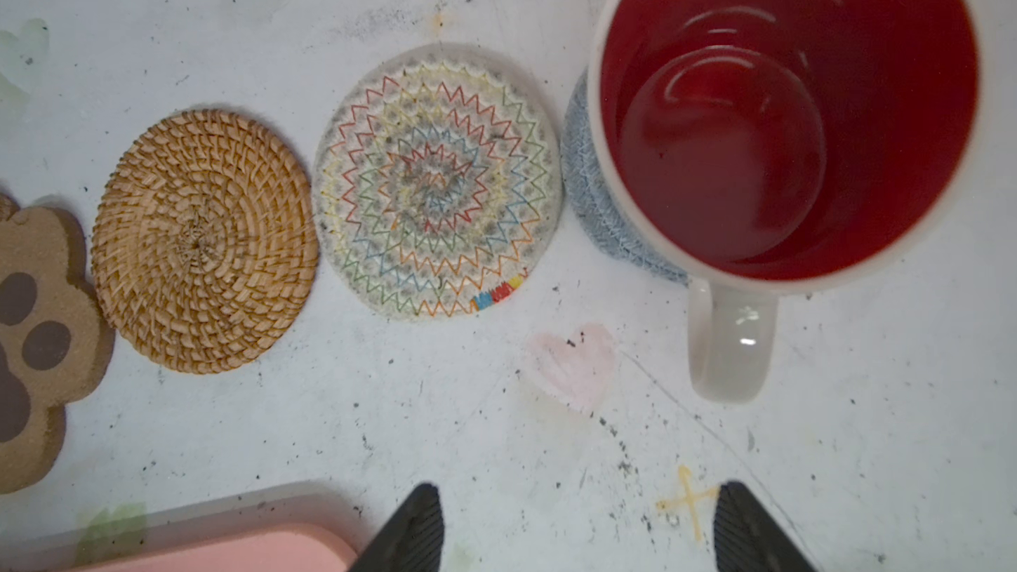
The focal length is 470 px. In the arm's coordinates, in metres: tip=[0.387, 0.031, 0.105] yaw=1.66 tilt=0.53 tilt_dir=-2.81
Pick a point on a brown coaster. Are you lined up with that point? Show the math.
Brown coaster: at (205, 252)
Where the gripper would land: (605, 386)
Gap right in the image ≈ -0.172 m
Gap up in the image ≈ 0.051 m
Image right, in the arm's axes = (cos(yaw), sin(yaw)) = (cos(1.66), sin(1.66)) = (-0.089, 0.996)
Image up, in the arm's axes = (-sin(yaw), cos(yaw)) = (-0.996, -0.089)
Move = gap right × image right + gap up × image up = -0.172 × (-0.089, 0.996) + 0.051 × (-0.996, -0.089) = (-0.035, -0.176) m
New position = tip + move = (0.387, 0.031) + (-0.035, -0.176) = (0.352, -0.145) m
Length of the move = √((-0.035)² + (-0.176)²) = 0.179 m
Lined up (within 0.02 m)? 0.179 ≥ 0.02, so no
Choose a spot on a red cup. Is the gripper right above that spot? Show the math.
Red cup: at (785, 70)
Where the gripper would land: (605, 386)
Gap right in the image ≈ 0.066 m
Gap up in the image ≈ 0.112 m
Image right, in the arm's axes = (cos(yaw), sin(yaw)) = (cos(1.66), sin(1.66)) = (-0.089, 0.996)
Image up, in the arm's axes = (-sin(yaw), cos(yaw)) = (-0.996, -0.089)
Move = gap right × image right + gap up × image up = 0.066 × (-0.089, 0.996) + 0.112 × (-0.996, -0.089) = (-0.117, 0.056) m
New position = tip + move = (0.387, 0.031) + (-0.117, 0.056) = (0.270, 0.087) m
Length of the move = √((-0.117)² + 0.056²) = 0.130 m
Lined up (within 0.02 m)? 0.130 ≥ 0.02, so no
